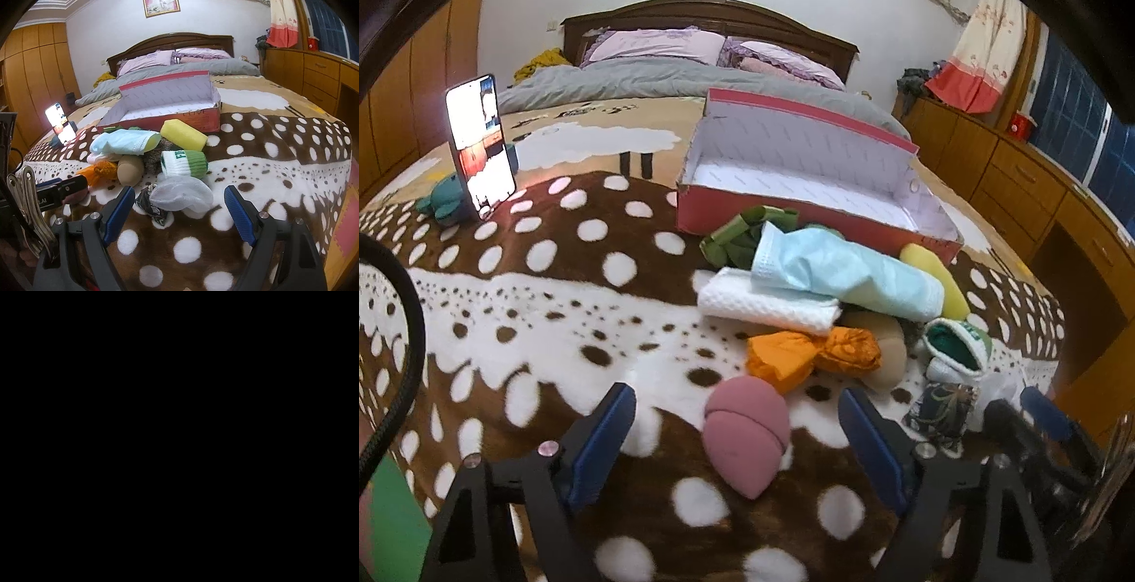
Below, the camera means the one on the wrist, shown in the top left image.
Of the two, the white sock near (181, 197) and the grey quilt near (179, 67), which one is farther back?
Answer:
The grey quilt
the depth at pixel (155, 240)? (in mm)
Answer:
About 119 millimeters
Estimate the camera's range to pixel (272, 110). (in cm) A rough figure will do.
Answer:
About 30 centimeters
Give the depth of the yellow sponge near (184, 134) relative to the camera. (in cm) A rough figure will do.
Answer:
About 20 centimeters
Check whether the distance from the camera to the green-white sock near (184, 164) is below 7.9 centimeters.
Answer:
No
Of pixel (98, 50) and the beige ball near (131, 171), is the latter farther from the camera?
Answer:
No
